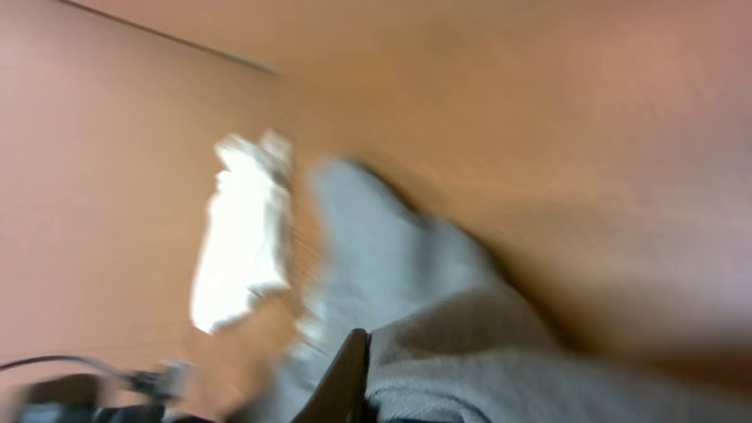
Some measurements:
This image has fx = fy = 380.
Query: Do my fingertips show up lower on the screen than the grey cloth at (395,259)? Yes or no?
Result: Yes.
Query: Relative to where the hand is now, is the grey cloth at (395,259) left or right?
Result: Right.
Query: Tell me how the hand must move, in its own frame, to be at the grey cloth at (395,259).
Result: Right 0.7 in, down 4.3 in, forward 8.6 in.
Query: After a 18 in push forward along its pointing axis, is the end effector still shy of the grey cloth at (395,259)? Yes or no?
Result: No.
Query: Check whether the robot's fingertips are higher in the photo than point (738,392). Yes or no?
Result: Yes.
